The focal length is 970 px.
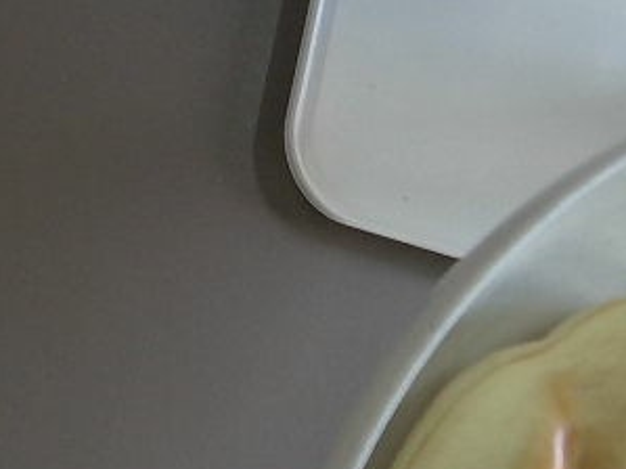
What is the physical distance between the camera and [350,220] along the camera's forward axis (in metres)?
0.40

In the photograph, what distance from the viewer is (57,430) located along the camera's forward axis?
0.34 meters

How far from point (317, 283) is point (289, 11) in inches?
4.40

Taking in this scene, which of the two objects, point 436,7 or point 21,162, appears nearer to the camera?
point 21,162

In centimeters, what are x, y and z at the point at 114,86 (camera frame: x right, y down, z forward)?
(-7.4, -5.5, 35.9)

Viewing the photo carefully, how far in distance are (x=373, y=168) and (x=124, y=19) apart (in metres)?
0.12

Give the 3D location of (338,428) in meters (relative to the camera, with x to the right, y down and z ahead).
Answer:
(0.010, 0.078, 0.395)

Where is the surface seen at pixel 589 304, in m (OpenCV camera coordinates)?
(0.051, 0.013, 0.190)

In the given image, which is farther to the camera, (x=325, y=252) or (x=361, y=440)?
(x=325, y=252)

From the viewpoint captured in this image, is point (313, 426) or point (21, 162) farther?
point (313, 426)

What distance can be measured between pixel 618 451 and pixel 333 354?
0.756 ft

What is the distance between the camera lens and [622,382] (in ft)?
0.57

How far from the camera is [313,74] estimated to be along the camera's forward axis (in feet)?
1.32

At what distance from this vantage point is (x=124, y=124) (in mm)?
360

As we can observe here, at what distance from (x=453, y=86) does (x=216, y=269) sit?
14.1 centimetres

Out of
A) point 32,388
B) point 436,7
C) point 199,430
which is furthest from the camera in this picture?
point 436,7

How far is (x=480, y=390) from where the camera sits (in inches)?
6.57

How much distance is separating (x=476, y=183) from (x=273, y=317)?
4.59 inches

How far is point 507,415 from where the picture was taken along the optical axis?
0.17 metres

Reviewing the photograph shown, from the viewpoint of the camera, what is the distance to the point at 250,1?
392 millimetres

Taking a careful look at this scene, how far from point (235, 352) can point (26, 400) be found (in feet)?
0.27

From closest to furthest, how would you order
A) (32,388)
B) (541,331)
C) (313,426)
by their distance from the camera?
(541,331) < (32,388) < (313,426)

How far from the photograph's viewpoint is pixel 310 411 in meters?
0.39
